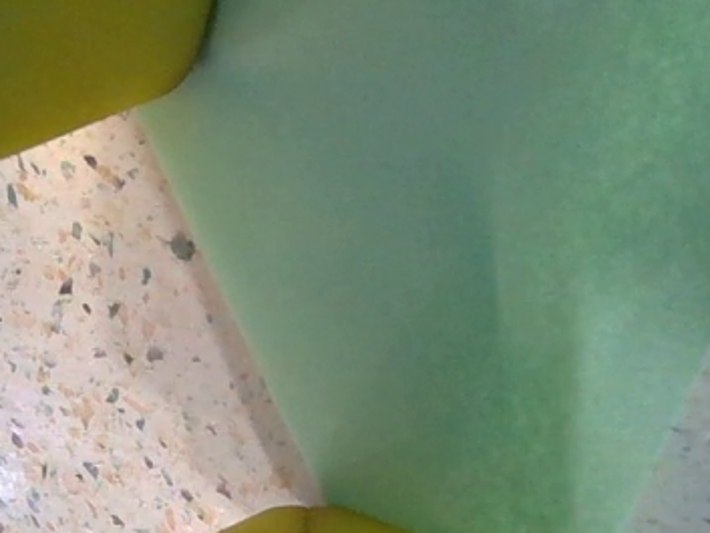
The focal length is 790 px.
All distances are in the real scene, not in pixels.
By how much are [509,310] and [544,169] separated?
1.4cm

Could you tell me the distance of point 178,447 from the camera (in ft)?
0.343

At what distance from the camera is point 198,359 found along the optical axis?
98mm

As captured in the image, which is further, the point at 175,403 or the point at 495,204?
the point at 175,403

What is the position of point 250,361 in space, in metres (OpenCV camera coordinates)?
(-0.013, 0.011, 0.095)

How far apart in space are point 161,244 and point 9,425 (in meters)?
0.049

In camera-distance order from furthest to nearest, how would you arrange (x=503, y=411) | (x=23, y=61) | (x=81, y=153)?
1. (x=81, y=153)
2. (x=503, y=411)
3. (x=23, y=61)

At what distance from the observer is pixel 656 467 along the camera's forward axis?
75 millimetres

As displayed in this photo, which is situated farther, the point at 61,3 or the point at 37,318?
the point at 37,318

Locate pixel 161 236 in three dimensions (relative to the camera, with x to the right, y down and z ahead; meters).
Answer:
(-0.024, -0.004, 0.096)

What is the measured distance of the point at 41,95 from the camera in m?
0.062

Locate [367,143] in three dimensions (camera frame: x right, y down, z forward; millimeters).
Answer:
(1, -12, 78)

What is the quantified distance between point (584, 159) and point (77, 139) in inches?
2.49

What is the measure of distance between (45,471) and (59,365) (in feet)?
0.067

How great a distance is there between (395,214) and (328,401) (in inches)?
0.95

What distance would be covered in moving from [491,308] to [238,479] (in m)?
0.044

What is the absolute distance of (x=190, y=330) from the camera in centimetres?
9.8

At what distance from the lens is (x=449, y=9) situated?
0.232 ft

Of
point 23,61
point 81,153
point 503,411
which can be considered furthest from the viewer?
point 81,153

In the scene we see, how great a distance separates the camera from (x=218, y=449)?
0.101 metres

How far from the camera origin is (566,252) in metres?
0.072

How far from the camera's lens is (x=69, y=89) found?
65 mm

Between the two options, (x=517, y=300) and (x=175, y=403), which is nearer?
(x=517, y=300)
